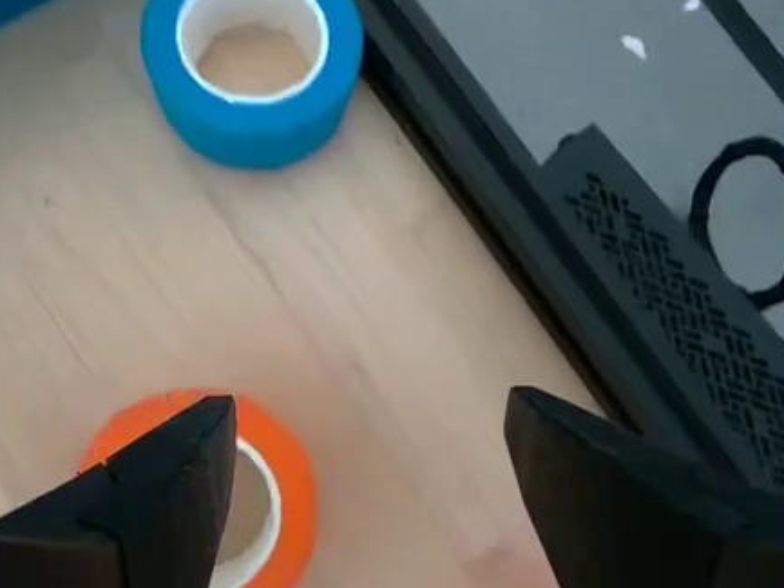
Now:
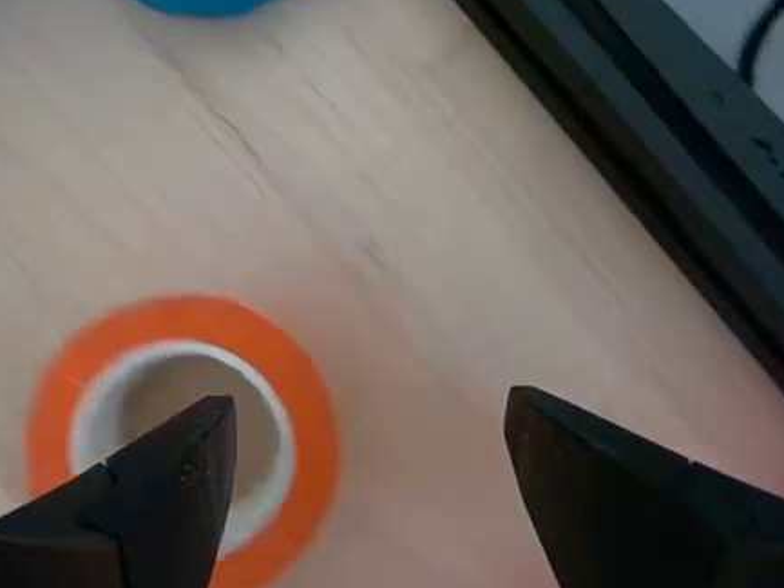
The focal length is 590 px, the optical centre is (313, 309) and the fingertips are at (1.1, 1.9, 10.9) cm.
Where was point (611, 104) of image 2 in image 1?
[546, 275]
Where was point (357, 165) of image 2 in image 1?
[349, 294]
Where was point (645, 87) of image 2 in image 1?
[571, 266]
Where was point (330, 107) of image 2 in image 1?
[332, 247]
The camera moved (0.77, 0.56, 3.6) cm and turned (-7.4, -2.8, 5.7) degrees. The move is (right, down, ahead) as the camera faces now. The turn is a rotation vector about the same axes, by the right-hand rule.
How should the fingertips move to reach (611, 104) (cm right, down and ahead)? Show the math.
Match in image 1: (546, 275)
Lens distortion: small
With the camera's turn undone = (546, 275) rotated by (7.4, 2.8, -5.7) degrees = (576, 171)
Shift in y = 171 - 104 = 67 px
Pixels from centre = 171 - 309 = -138 px
Depth = (focal length * move down - pixels from centre * move ahead) / shift = (590 * 0.56 - (-138) * 3.6) / 67 = (330.4 - (-496.8)) / 67 = 827.2 / 67 = 12.3 cm
Right of the camera = (x - centre x) * depth / focal length = (611 - 313) * 12.3 / 590 = 6.2 cm
Down from the camera = (y - centre y) * depth / focal length = (104 - 309) * 12.3 / 590 = -4.3 cm
Offset = (right, down, depth) - fingertips = (6.2, -4.3, 12.3) - (1.1, 1.9, 10.9) = (5.1, -6.2, 1.4) cm
If I closed now, would that point be between the fingertips? no
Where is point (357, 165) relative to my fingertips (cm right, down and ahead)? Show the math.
Match in image 1: (349, 294)
Lens distortion: small
With the camera's turn undone = (349, 294) rotated by (7.4, 2.8, -5.7) degrees = (373, 212)
Shift in y = 212 - 165 = 47 px
Pixels from centre = 212 - 309 = -97 px
Depth = (focal length * move down - pixels from centre * move ahead) / shift = (590 * 0.56 - (-97) * 3.6) / 47 = (330.4 - (-349.2)) / 47 = 679.6 / 47 = 14.5 cm
Right of the camera = (x - centre x) * depth / focal length = (357 - 313) * 14.5 / 590 = 1.1 cm
Down from the camera = (y - centre y) * depth / focal length = (165 - 309) * 14.5 / 590 = -3.5 cm
Offset = (right, down, depth) - fingertips = (1.1, -3.5, 14.5) - (1.1, 1.9, 10.9) = (0.0, -5.4, 3.6) cm
If I closed now, would that point be between the fingertips? no
